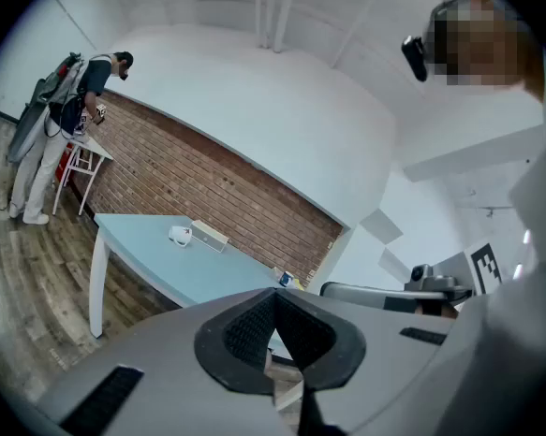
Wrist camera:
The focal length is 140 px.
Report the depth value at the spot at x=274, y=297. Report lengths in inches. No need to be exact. Approx. 4 in.
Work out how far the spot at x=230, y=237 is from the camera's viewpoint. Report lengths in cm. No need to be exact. Approx. 111 cm.
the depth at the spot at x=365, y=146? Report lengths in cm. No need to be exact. Approx. 112 cm.
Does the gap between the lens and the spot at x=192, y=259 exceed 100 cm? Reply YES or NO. NO.
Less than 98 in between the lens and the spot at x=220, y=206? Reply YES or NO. YES.
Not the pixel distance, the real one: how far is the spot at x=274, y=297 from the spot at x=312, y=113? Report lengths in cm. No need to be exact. Approx. 143 cm.
